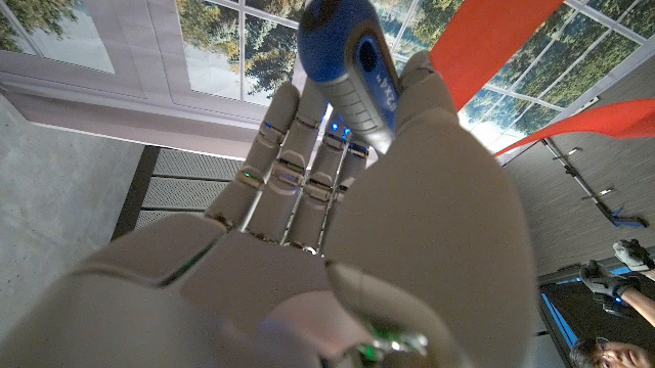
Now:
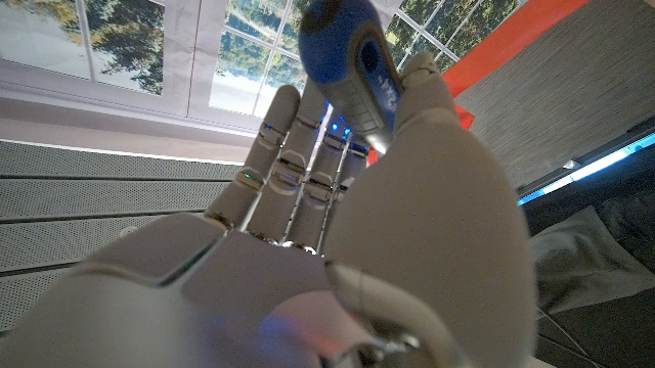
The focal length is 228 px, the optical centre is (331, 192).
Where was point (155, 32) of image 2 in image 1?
[289, 54]
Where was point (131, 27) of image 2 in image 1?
[273, 52]
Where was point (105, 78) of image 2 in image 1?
[250, 98]
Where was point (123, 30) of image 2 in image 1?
[267, 56]
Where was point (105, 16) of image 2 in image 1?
[257, 47]
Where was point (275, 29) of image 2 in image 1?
[395, 34]
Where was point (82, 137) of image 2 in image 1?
[228, 147]
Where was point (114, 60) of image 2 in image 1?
[257, 83]
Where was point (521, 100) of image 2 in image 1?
out of view
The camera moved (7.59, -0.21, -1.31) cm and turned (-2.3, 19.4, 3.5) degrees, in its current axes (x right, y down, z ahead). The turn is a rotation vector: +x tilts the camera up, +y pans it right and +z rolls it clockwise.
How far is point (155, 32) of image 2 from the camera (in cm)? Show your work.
Same point in image 1: (289, 54)
Lens distortion: small, but non-square pixels can throw off triangulation
Estimated depth ≈ 45.5 cm
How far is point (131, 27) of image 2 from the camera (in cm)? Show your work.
Same point in image 1: (273, 52)
Lens distortion: small, but non-square pixels can throw off triangulation
Estimated depth ≈ 43.7 cm
